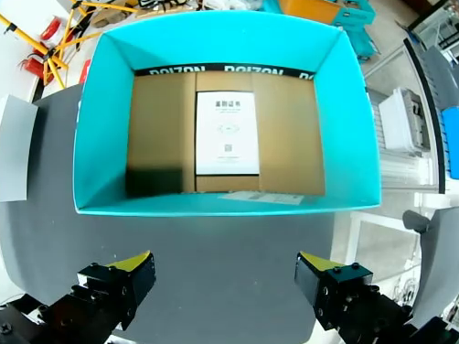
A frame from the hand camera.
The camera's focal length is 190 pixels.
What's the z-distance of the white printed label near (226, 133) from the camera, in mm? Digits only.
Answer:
345
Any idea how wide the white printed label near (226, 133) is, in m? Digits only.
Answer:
0.113
